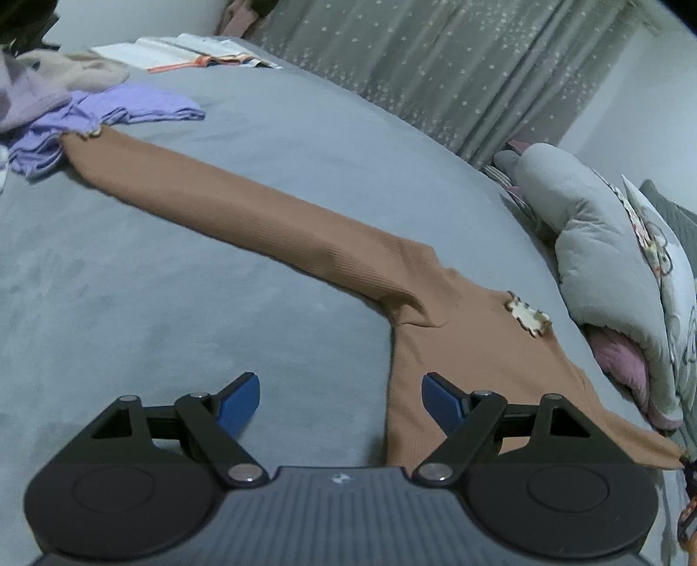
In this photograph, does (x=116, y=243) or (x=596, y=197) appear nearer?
(x=116, y=243)

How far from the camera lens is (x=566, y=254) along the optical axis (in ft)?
2.158

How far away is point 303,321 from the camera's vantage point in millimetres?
219

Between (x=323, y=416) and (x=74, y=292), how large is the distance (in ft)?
0.546

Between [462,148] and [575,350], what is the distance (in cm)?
202.6

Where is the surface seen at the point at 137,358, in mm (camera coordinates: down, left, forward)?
(30, 106, 144)

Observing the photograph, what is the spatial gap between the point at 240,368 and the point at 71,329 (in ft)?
0.335

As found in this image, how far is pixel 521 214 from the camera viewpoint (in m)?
1.073

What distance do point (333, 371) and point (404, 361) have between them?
5.6 centimetres

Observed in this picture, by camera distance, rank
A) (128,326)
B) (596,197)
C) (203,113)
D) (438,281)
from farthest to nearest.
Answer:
1. (596,197)
2. (203,113)
3. (438,281)
4. (128,326)

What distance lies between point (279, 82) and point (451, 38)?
5.406 feet

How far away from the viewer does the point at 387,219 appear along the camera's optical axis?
0.399m

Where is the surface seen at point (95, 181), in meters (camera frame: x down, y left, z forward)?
(-0.099, 0.204, 0.199)

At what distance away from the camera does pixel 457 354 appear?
255 mm

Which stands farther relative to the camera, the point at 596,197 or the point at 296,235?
the point at 596,197

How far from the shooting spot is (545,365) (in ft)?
1.112

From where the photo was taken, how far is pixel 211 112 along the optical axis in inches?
16.06

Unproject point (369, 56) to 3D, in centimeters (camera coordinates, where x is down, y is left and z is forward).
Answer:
(-166.1, -19.6, 174.7)

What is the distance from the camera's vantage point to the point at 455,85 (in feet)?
5.742

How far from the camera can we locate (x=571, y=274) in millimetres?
612

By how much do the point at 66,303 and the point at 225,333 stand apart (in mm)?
101

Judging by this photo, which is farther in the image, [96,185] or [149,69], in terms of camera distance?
[149,69]

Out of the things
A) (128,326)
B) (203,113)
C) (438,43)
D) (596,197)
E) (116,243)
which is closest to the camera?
(128,326)
